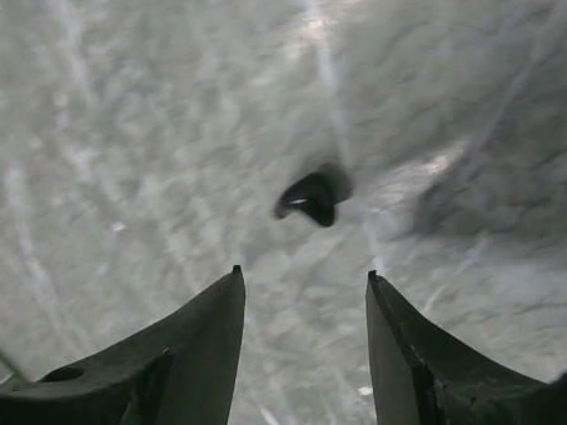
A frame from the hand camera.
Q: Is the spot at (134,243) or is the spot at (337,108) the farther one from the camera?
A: the spot at (134,243)
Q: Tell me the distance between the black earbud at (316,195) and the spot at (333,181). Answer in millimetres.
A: around 8 millimetres
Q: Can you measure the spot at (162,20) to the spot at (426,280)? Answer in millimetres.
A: around 122 millimetres
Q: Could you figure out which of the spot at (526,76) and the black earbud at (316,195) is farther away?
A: the black earbud at (316,195)
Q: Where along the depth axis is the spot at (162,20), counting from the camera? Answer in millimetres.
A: around 163 millimetres
